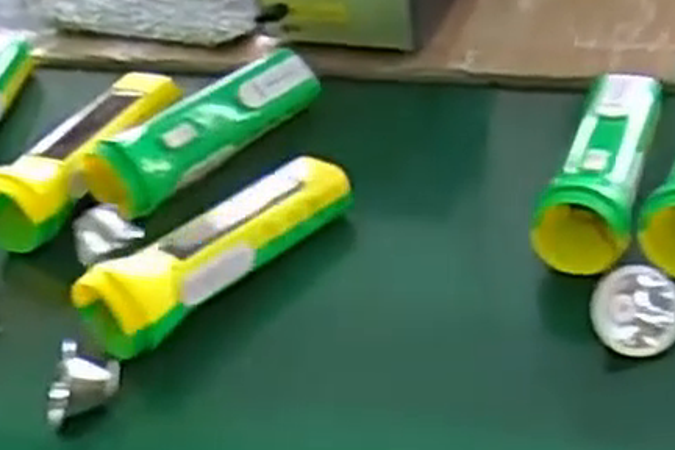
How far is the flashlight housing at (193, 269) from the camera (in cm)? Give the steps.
Endpoints: (86, 326), (351, 186)
Actual size: about 16.6 cm
Size in pixels = sqrt((351 - 86)^2 + (326 - 186)^2) = 300 px
Focal length: about 1110 px
Distance from the camera = focal length * actual size / size in pixels = 1110 * 16.6 / 300 = 61.4 cm
